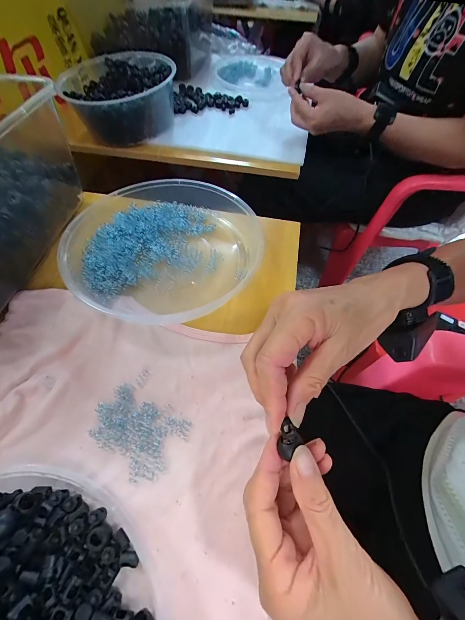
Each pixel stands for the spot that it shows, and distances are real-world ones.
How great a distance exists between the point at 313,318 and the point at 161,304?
19.4cm

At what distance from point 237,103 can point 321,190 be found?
309mm

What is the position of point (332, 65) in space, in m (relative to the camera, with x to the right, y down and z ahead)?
(0.201, -0.491, 0.538)

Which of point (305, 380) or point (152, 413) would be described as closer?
point (305, 380)

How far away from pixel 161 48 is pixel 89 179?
39.8 centimetres

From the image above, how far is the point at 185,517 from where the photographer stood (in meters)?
0.216

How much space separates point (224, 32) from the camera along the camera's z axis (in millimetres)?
844

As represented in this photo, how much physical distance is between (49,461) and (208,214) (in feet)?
1.117

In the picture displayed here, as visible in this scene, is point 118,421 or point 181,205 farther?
point 181,205

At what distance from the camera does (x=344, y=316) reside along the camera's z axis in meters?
0.178

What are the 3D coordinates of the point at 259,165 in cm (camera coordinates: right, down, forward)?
(5.6, -29.8, 55.3)

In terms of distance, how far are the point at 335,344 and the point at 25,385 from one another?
285 mm

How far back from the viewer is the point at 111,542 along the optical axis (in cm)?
19.9

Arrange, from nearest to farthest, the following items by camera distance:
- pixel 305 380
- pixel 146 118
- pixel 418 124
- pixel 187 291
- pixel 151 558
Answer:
pixel 305 380 < pixel 151 558 < pixel 187 291 < pixel 418 124 < pixel 146 118

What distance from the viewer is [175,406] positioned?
0.258 m

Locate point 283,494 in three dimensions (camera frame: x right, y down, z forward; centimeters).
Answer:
(3.6, 12.9, 18.7)

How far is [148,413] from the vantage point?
252mm

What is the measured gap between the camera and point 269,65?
0.747 meters

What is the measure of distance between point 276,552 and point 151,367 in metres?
0.182

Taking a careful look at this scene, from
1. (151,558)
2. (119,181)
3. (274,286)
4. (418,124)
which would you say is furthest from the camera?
(119,181)

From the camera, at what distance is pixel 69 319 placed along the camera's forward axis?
0.296 metres

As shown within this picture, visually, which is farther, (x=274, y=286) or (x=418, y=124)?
(x=418, y=124)

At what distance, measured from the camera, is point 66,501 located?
0.207m
